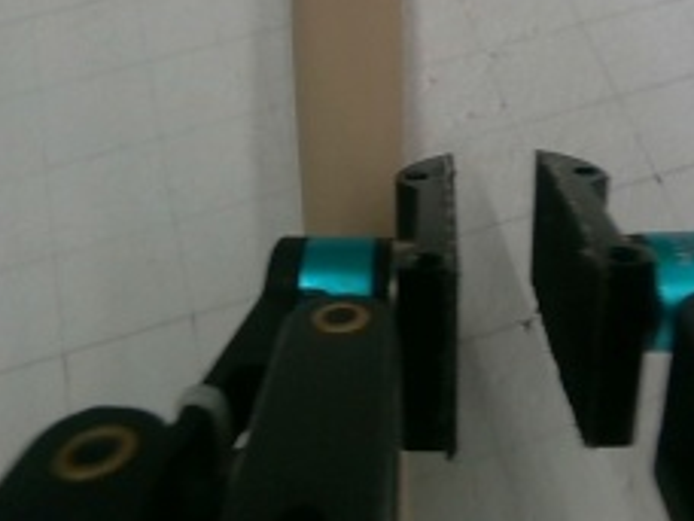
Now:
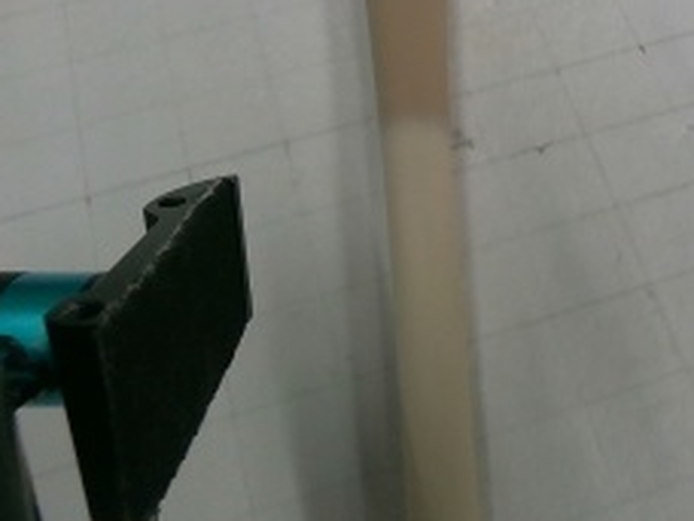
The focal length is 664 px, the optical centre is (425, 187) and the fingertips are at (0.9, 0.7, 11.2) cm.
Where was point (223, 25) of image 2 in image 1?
[122, 150]
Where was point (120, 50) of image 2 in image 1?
out of view
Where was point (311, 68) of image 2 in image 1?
[233, 208]
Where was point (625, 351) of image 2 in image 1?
out of view
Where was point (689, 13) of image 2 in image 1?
out of view
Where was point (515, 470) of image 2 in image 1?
out of view
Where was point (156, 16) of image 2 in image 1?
[38, 138]
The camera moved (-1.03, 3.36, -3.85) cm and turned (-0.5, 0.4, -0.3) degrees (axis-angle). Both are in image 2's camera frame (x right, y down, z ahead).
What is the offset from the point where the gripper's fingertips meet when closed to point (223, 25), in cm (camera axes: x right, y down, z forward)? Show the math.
Match in image 1: (122, 150)
Lens distortion: small
With the camera's turn undone = (122, 150) rotated by (0.5, -0.4, 0.3) degrees = (116, 142)
Disparity in y = 142 - 25 = 117 px
Pixels from centre = 142 - 187 = -45 px
Depth = (focal length · move down - pixels from centre · move ahead) / disparity = (664 · 3.36 - (-45) · (-3.85)) / 117 = (2231.04 - 173.25) / 117 = 2057.79 / 117 = 17.6 cm
Right of the camera = (x - centre x) · depth / focal length = (223 - 425) · 17.6 / 664 = -5.4 cm
Down from the camera = (y - centre y) · depth / focal length = (25 - 187) · 17.6 / 664 = -4.3 cm
Offset = (right, down, depth) - fingertips = (-5.4, -4.3, 17.6) - (0.9, 0.7, 11.2) = (-6.3, -5.0, 6.4) cm
Between the fingers? no
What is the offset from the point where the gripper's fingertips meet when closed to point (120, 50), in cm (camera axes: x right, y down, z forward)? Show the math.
Match in image 1: out of view, so can't triangulate
Estimated depth ≈ 17.2 cm
Right of the camera = (x - centre x) · depth / focal length = (120 - 425) · 17.2 / 664 = -7.9 cm
Down from the camera = (y - centre y) · depth / focal length = (50 - 187) · 17.2 / 664 = -3.5 cm
Offset = (right, down, depth) - fingertips = (-7.9, -3.5, 17.2) - (0.9, 0.7, 11.2) = (-8.8, -4.2, 6.0) cm
Between the fingers? no
